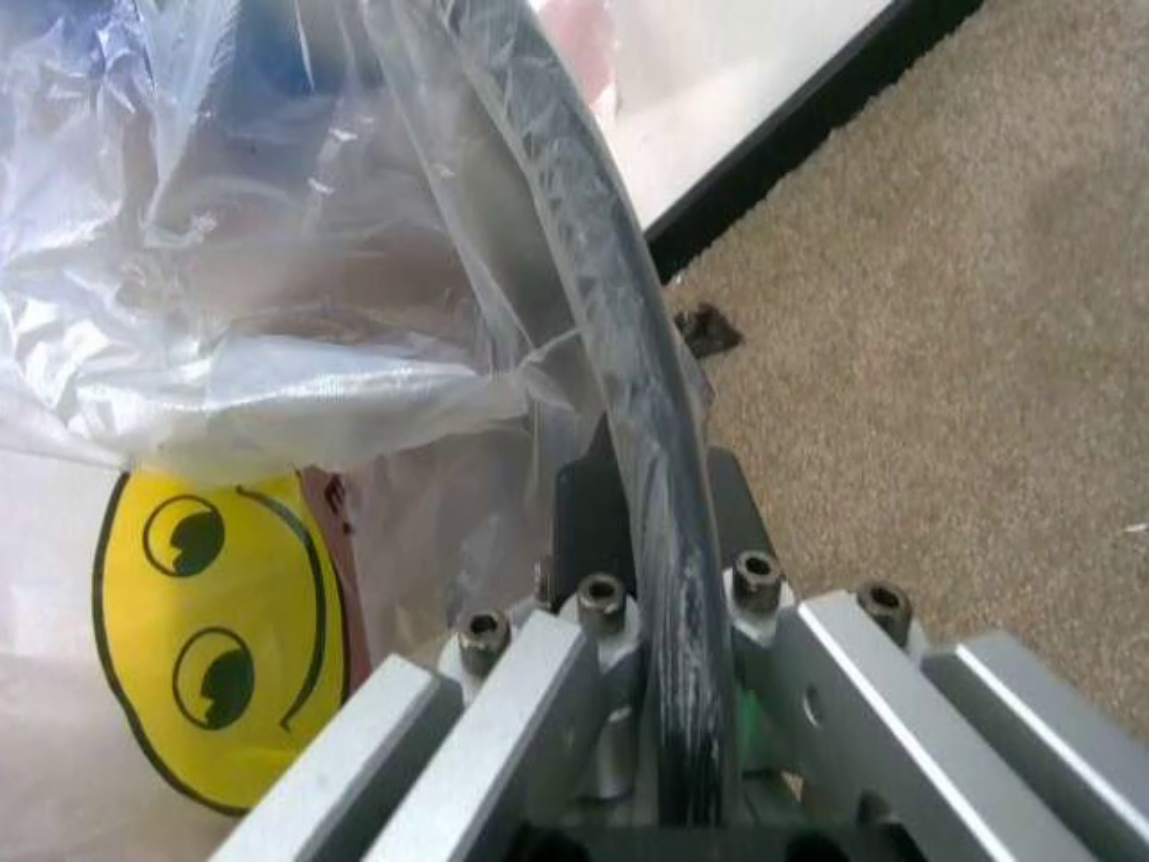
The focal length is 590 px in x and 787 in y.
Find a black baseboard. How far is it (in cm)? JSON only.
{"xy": [875, 58], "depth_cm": 44.6}
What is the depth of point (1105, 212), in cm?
35.9
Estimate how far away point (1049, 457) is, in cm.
33.9
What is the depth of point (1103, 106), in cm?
37.6
